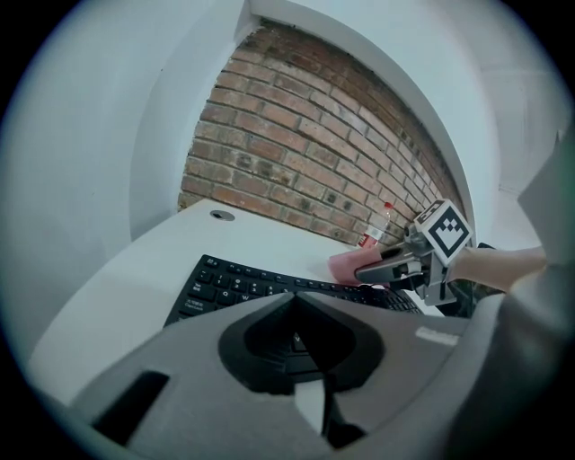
dist the spot at pixel column 304, row 256 to the spot at pixel column 283, row 204?
[a] 11.2 centimetres
[b] 21.4 centimetres
[c] 41.1 centimetres
[d] 78.8 centimetres
b
Estimate the distance from the camera to the spot at pixel column 205, row 197.
[a] 39.9 centimetres
[b] 73.2 centimetres
a
I want the one farther from the camera, the spot at pixel column 304, row 256 or the spot at pixel column 224, row 171.
[a] the spot at pixel column 304, row 256
[b] the spot at pixel column 224, row 171
b
Which is farther away in this picture, the spot at pixel column 376, row 298 or the spot at pixel column 384, row 207?
[a] the spot at pixel column 376, row 298
[b] the spot at pixel column 384, row 207
b
What's the range from the camera to the spot at pixel column 283, row 204?
[a] 46.0 centimetres
[b] 177.9 centimetres
[c] 349.6 centimetres
[d] 90.5 centimetres
a
